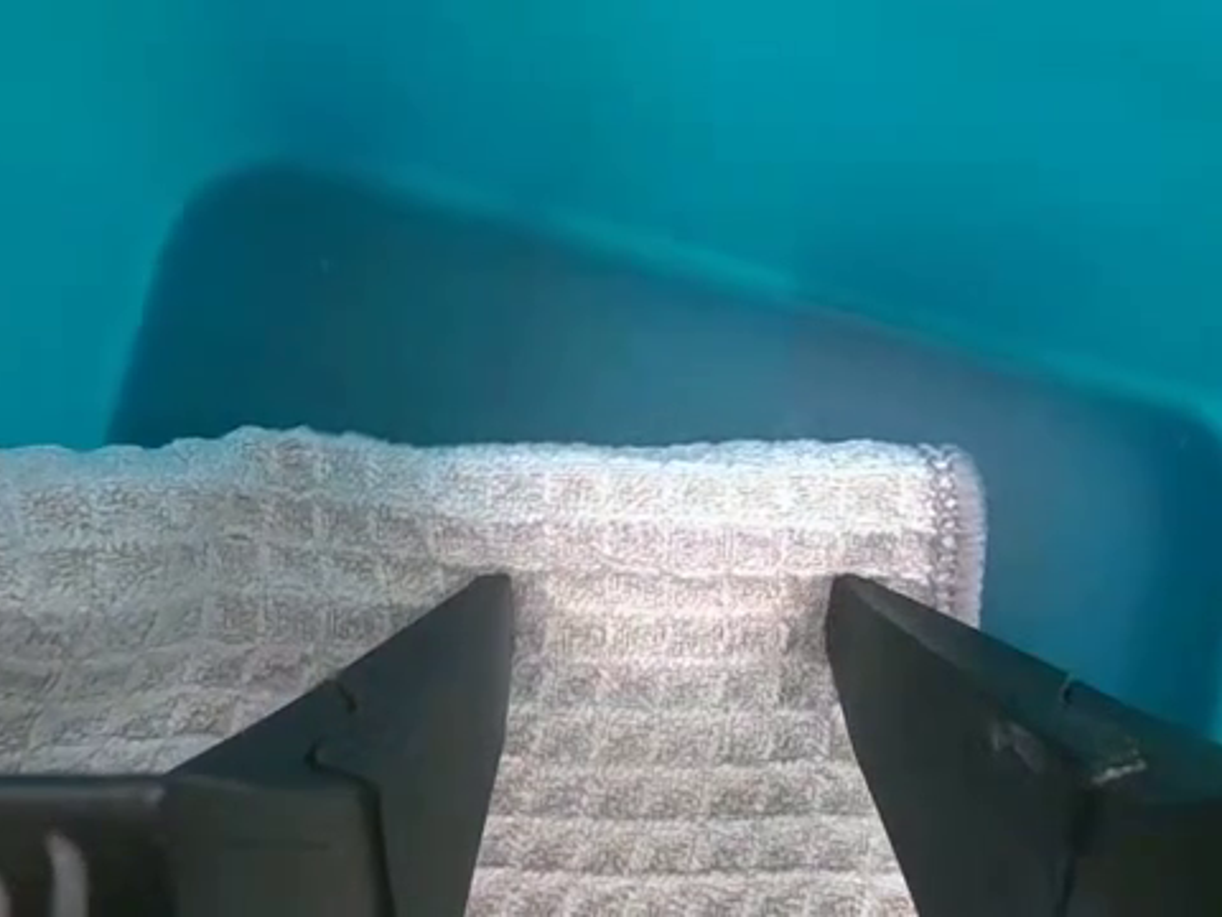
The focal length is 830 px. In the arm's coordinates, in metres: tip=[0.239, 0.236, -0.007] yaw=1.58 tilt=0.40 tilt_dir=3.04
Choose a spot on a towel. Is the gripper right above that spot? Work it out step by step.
Towel: at (57, 607)
Where the gripper would land: (674, 605)
Offset right in the image ≈ -0.075 m
Offset up in the image ≈ 0.001 m
Image right, in the arm's axes = (cos(yaw), sin(yaw)) = (cos(1.58), sin(1.58)) = (-0.009, 1.000)
Image up, in the arm's axes = (-sin(yaw), cos(yaw)) = (-1.000, -0.009)
Move = offset right × image right + offset up × image up = -0.075 × (-0.009, 1.000) + 0.001 × (-1.000, -0.009) = (0.000, -0.075) m
Goal = tip + move = (0.239, 0.236) + (0.000, -0.075) = (0.239, 0.161) m
Distance to move = √(0.000² + (-0.075)²) = 0.075 m
Lined up (within 0.02 m)? 0.075 ≥ 0.02, so no
